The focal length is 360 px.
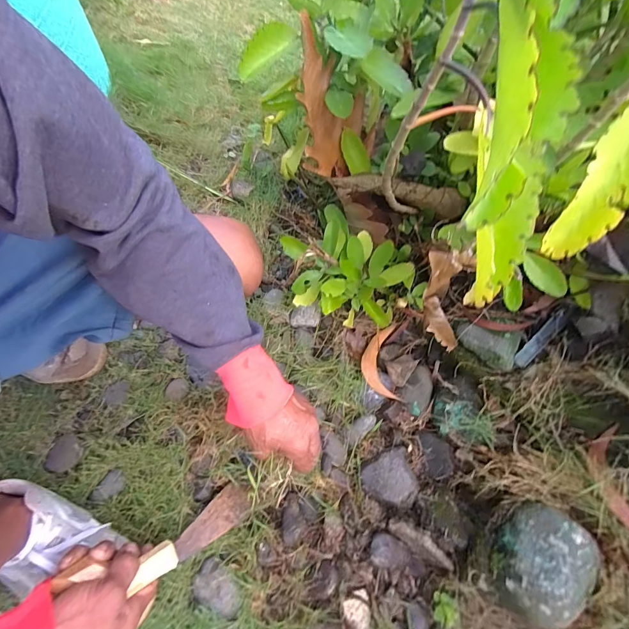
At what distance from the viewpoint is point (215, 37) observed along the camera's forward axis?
1.173 m

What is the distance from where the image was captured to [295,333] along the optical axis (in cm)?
59.3

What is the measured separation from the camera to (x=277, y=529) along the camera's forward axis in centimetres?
49.2

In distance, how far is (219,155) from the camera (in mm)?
845

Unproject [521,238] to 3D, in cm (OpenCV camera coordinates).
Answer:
(13.6, -5.0, 23.8)

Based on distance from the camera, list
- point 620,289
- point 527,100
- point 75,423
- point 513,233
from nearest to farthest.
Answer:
point 527,100 → point 513,233 → point 620,289 → point 75,423

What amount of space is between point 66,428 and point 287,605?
40.1 cm

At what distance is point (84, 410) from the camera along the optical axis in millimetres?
541

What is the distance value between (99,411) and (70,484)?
0.346ft

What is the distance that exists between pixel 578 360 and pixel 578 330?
0.042 meters

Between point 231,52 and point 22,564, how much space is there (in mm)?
1333

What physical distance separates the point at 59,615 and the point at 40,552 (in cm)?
9.8

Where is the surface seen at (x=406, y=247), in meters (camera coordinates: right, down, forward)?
(0.140, -0.102, 0.549)

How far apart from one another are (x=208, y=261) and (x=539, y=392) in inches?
17.79

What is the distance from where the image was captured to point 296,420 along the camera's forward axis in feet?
1.276

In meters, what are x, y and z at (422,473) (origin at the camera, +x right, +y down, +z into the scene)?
(0.162, 0.239, 0.538)

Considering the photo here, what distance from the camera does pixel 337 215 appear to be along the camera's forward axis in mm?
557

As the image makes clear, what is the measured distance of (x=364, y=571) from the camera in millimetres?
456

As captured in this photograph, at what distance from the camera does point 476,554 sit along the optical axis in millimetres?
421

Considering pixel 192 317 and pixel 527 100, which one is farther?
pixel 192 317

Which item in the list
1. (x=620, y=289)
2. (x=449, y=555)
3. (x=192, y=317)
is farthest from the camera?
(x=449, y=555)

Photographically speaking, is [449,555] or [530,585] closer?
[530,585]
